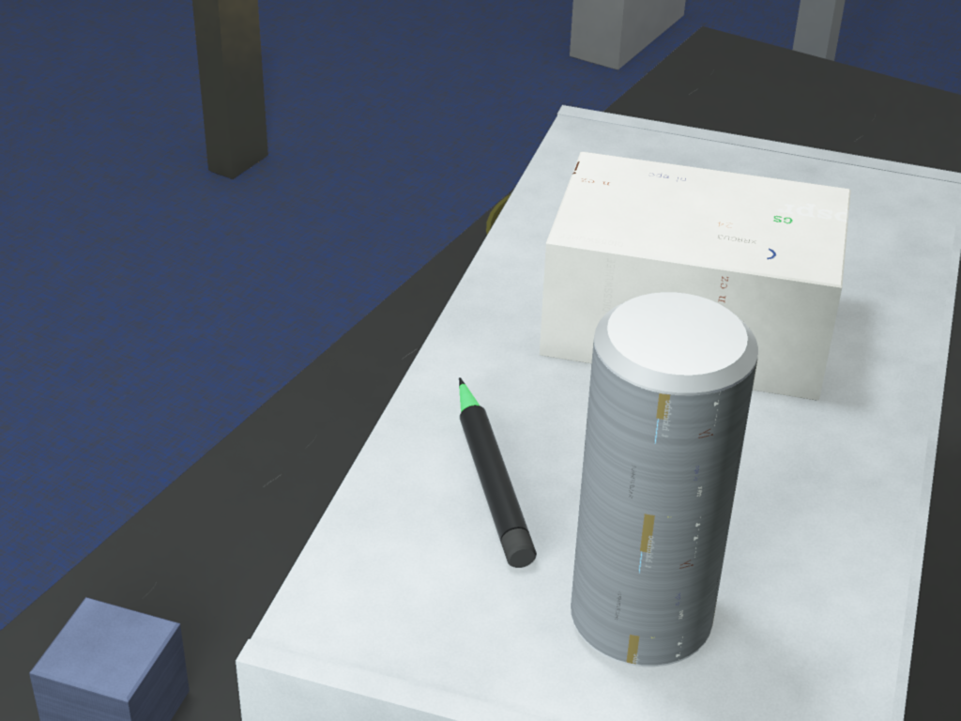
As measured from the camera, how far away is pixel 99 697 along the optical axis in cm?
75.6

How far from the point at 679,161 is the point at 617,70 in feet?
8.959

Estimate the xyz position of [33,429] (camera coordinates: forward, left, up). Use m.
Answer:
(2.456, 0.717, -0.111)

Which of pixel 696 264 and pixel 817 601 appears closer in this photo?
pixel 817 601

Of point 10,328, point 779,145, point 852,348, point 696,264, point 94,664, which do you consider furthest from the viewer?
point 10,328

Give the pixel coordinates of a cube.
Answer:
(112, 667)

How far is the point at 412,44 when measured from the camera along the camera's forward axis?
359.7 cm

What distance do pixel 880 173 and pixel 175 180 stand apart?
2.399 meters

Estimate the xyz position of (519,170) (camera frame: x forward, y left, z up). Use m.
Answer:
(3.146, -0.080, 0.391)

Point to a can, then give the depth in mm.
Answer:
(659, 474), 495 mm

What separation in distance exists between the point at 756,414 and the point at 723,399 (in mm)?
199

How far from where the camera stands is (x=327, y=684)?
54.5 cm

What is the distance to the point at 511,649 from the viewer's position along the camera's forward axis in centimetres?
56.1

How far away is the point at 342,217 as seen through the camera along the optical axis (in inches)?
117.53

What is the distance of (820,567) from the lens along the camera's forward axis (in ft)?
1.965

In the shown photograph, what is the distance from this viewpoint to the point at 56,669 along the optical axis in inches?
30.08

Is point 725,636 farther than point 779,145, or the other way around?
point 779,145

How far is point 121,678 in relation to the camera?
0.761 m

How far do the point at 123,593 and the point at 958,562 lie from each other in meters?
0.494
